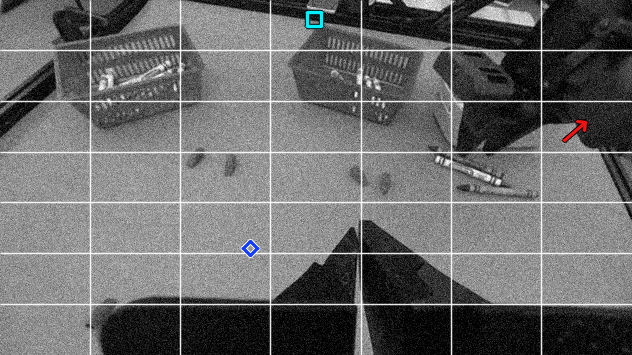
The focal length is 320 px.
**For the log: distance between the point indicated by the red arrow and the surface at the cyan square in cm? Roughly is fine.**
The straight-line distance between the point indicated by the red arrow and the surface at the cyan square is 46 centimetres.

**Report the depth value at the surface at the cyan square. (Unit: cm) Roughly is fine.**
The camera's distance to the surface at the cyan square comes out to 56 centimetres.

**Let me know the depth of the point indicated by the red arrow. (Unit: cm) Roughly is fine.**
The point indicated by the red arrow is at a depth of 22 centimetres.

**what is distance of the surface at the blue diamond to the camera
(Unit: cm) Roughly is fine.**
The depth of the surface at the blue diamond is 30 centimetres.

